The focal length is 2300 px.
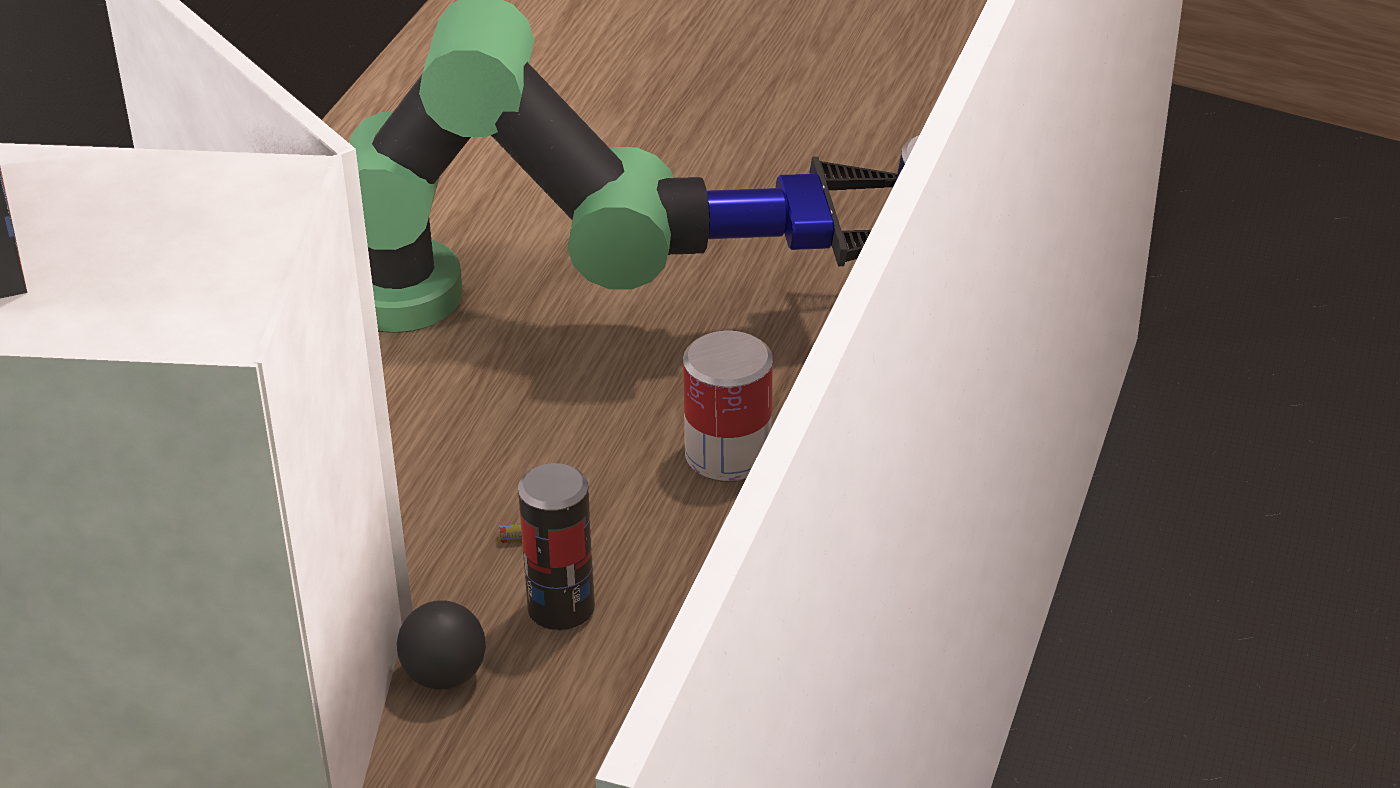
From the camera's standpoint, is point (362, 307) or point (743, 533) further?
point (362, 307)

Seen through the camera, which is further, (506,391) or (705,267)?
(705,267)

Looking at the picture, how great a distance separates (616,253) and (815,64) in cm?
59.1

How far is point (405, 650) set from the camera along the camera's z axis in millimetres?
1723

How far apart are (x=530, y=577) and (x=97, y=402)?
1.578ft

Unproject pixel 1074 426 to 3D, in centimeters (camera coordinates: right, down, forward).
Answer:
(45.1, 3.9, 277.2)

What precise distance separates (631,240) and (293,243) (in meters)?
0.550

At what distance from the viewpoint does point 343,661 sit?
1600 mm

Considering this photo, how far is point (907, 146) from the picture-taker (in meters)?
2.013

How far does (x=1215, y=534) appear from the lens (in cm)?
301.9

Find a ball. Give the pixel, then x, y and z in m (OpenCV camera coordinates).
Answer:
(441, 645), at (-0.192, 0.187, 1.713)

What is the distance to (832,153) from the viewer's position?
2.337 meters

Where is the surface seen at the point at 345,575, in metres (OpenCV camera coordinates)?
(-0.245, 0.126, 1.594)

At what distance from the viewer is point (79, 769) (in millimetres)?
1587

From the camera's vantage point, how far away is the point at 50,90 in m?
3.929

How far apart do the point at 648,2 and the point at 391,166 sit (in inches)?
25.83

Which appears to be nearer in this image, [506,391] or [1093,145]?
[506,391]

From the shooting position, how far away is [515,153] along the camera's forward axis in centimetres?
197.9
